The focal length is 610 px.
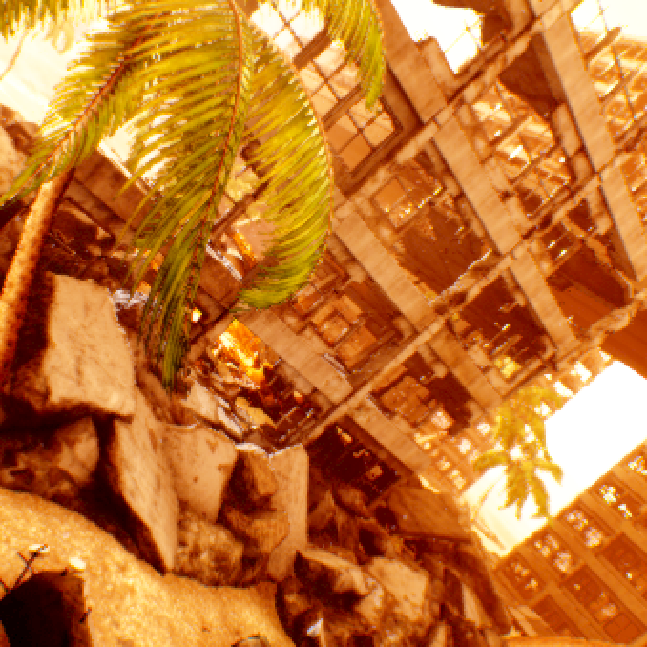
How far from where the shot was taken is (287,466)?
15556mm

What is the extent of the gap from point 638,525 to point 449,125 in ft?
119

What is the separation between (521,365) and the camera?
20541mm

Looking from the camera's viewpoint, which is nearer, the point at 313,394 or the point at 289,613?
the point at 289,613

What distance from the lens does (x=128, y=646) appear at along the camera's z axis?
822cm

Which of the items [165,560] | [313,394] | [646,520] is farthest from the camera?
[646,520]

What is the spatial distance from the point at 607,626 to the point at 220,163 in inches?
2311

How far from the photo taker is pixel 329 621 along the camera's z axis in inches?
550

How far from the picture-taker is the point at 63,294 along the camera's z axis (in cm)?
1037

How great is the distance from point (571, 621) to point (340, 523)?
2962cm

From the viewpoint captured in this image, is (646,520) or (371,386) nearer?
(371,386)

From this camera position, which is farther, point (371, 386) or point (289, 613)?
point (371, 386)

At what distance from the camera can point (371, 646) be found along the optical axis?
13.4 m

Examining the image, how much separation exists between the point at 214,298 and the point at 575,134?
999 centimetres

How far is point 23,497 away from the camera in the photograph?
885cm

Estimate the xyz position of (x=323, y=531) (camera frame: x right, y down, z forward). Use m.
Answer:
(-0.11, 5.45, 16.59)

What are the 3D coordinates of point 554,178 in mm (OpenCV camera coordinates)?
(12784, -8320, 36140)

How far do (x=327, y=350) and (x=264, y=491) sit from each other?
161 inches

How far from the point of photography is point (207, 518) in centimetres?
1249

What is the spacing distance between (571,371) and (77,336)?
65.6 metres

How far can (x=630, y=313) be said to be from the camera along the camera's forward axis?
21.9 meters

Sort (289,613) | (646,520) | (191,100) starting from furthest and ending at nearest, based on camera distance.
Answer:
(646,520) → (289,613) → (191,100)

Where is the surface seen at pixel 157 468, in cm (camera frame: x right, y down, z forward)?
(-322, 275, 1151)
